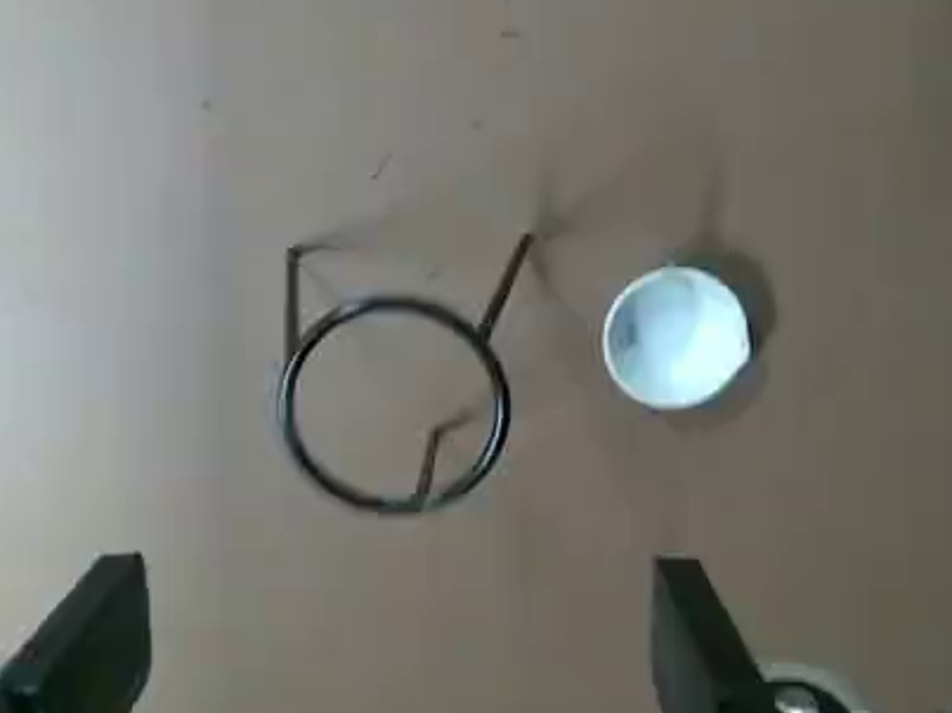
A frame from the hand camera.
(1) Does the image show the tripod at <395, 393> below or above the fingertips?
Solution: above
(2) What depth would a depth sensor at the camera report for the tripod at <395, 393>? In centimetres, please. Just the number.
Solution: 44.8
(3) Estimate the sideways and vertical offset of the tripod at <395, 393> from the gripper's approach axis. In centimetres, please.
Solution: left 2.2, down 4.8
